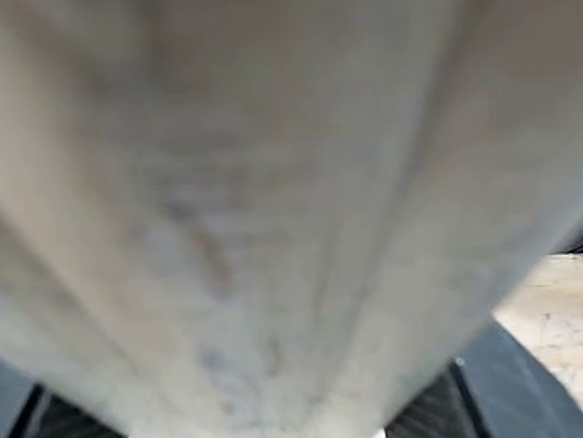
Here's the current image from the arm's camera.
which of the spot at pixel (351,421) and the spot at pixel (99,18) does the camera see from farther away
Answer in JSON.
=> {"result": "spot at pixel (351,421)"}
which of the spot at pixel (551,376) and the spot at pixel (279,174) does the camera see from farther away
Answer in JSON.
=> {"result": "spot at pixel (551,376)"}
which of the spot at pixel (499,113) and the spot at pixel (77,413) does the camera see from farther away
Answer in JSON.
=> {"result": "spot at pixel (77,413)"}
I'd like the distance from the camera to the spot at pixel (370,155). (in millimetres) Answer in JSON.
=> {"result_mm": 41}
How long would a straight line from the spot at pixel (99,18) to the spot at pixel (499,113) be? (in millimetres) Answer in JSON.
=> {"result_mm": 31}
